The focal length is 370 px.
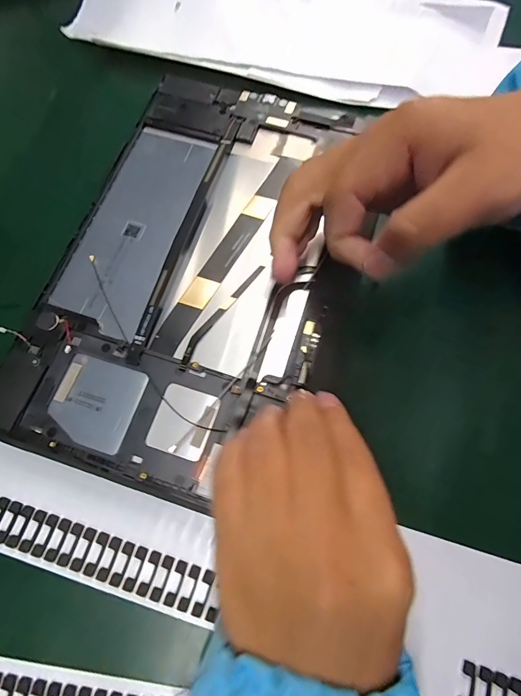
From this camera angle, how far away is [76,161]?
284 millimetres

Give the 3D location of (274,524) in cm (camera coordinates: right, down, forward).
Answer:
(0.4, 5.5, 11.3)

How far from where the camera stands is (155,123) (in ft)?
0.766

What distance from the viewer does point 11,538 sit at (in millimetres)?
183

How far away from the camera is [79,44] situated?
11.05 inches

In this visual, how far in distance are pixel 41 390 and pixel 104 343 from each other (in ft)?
0.121

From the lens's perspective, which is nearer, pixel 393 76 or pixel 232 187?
pixel 232 187

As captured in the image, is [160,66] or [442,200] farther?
[160,66]

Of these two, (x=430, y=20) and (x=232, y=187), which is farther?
(x=430, y=20)

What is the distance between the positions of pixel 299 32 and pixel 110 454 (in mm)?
367

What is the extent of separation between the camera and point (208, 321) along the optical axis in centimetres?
19.2

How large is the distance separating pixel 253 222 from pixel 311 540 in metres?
0.167

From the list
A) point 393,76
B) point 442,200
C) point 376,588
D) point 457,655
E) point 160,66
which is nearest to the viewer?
point 376,588

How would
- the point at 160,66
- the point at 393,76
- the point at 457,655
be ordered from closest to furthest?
the point at 457,655 < the point at 160,66 < the point at 393,76

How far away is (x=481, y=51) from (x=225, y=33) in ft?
0.690

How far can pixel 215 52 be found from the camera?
0.337 meters

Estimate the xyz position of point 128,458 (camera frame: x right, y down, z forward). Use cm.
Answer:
(-6.3, 5.2, 17.1)

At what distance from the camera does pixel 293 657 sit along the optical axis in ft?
0.356

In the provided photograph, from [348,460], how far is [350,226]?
0.303 feet

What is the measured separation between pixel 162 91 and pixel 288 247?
0.159 meters

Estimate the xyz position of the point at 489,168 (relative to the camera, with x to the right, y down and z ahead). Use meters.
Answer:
(0.078, -0.062, 0.126)

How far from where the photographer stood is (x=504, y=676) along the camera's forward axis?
0.535ft

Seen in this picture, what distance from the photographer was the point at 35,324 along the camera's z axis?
18.9 cm
